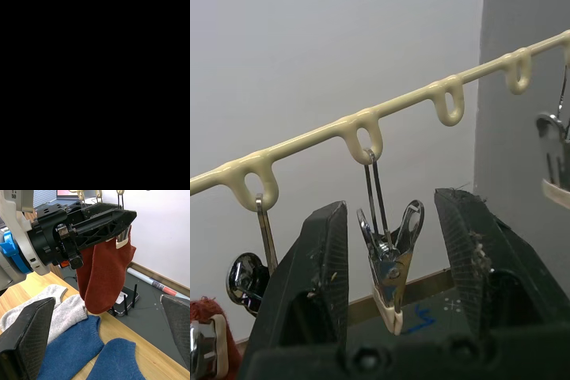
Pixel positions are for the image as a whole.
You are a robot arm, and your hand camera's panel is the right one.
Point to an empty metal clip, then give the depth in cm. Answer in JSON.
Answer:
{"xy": [389, 253], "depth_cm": 13.4}

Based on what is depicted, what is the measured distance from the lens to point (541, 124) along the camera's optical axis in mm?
175

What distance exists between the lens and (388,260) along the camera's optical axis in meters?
0.13

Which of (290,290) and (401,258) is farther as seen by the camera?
(401,258)

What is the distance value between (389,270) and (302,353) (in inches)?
3.18

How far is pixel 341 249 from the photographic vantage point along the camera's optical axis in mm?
91

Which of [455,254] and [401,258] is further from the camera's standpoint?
[401,258]

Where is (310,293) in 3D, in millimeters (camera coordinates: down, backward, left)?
(22, -65, 15)

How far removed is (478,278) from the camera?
0.229 ft

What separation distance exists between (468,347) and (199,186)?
86 millimetres

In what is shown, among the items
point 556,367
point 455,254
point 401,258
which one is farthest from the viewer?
point 401,258

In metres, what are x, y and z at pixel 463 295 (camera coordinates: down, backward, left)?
(0.028, -0.082, -0.022)

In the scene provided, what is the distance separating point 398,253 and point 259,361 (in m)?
0.08

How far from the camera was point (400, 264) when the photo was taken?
134mm

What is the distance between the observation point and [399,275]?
0.14m

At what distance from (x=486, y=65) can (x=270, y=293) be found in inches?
4.67

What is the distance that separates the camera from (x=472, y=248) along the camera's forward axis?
72mm

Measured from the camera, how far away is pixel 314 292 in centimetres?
6.5
